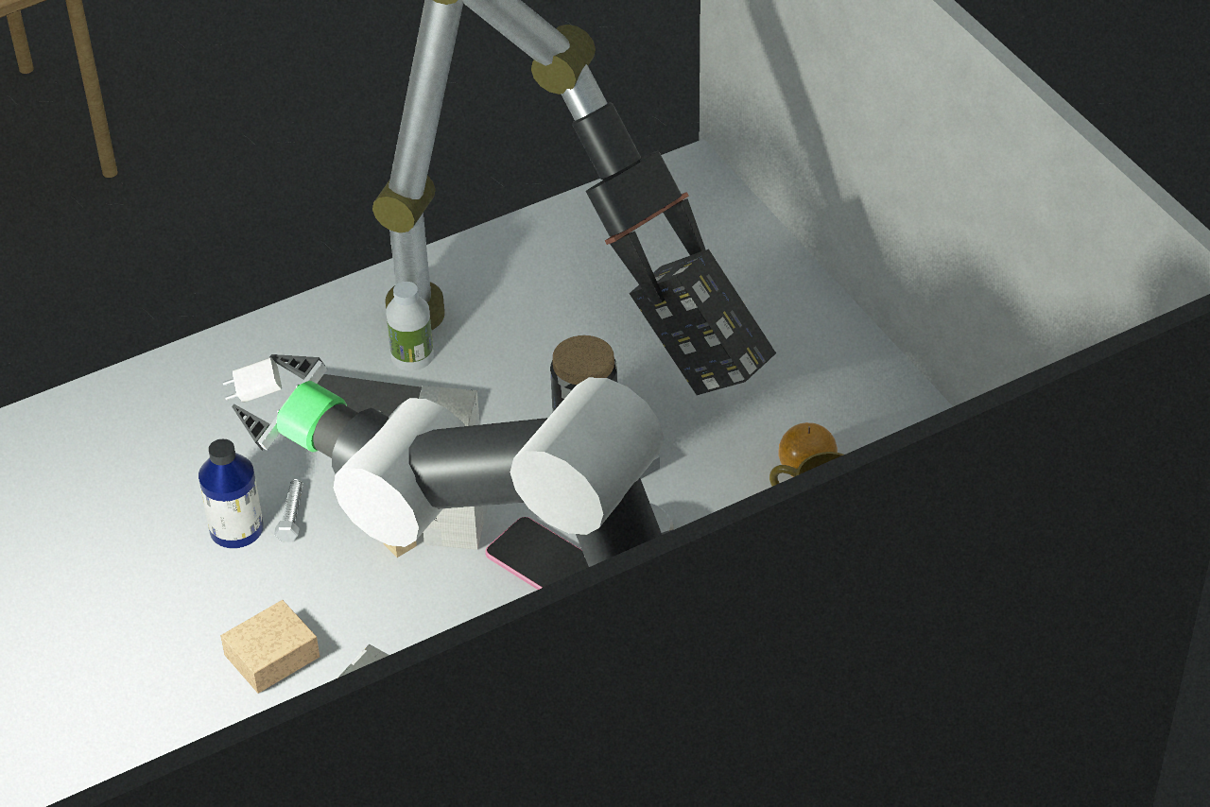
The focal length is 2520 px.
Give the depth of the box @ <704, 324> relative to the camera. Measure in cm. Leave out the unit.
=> 298
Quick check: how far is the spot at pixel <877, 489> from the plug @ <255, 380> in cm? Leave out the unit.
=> 75
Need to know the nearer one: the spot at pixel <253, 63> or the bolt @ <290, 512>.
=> bolt @ <290, 512>
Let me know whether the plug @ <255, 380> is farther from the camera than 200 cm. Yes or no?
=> Yes.
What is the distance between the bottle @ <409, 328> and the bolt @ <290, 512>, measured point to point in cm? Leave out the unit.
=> 29
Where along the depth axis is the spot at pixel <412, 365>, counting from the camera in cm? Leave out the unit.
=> 318
